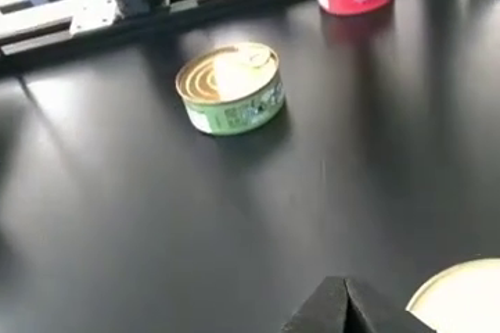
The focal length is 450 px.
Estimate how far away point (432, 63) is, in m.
0.39
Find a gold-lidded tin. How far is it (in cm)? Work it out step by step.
Location: (230, 90)
Endpoints: (183, 100), (280, 78)
Size in the image = √((280 - 183)² + (100 - 78)²) = 99 px
True size ≈ 7.8 cm
Distance from the camera = focal length · true size / size in the image = 450 · 7.8 / 99 = 35.5 cm
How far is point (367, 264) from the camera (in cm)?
25.9
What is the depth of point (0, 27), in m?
0.55
